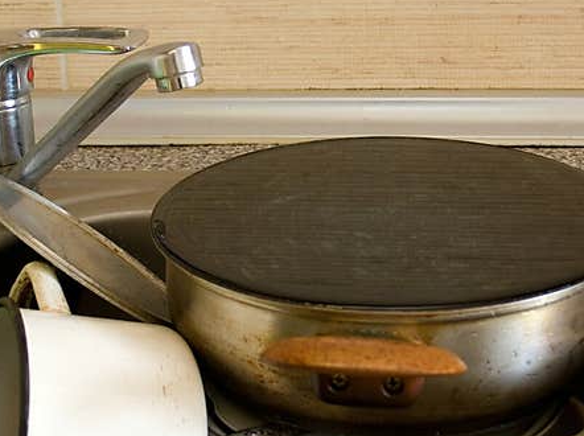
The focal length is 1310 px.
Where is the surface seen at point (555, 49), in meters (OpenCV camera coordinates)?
(0.22, -0.14, 1.11)

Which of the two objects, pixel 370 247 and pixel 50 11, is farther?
pixel 50 11

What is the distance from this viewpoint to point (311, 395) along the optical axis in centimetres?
71

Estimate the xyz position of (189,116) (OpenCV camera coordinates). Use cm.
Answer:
(-9, -9, 115)

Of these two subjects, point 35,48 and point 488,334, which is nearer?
point 488,334

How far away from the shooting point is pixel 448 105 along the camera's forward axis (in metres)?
1.12

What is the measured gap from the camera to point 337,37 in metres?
1.12

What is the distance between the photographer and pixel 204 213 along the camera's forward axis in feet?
2.66

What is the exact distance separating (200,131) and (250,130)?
0.15 feet

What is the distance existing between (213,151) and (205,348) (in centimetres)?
41

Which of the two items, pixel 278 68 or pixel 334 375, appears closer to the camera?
pixel 334 375

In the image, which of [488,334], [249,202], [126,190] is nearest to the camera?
[488,334]

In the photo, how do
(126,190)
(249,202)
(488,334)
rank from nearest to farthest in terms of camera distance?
(488,334) → (249,202) → (126,190)

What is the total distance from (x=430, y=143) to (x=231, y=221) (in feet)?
0.68

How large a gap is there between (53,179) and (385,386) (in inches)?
18.2

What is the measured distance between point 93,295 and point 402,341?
355 millimetres

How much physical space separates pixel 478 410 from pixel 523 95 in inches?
18.2

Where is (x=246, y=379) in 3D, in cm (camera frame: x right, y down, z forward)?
(-3, 9, 73)

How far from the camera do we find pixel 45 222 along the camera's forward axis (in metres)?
0.88

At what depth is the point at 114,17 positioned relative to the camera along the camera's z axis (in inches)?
44.5

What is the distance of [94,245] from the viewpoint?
886mm

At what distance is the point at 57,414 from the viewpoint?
0.69 metres

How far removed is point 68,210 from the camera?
1.01m
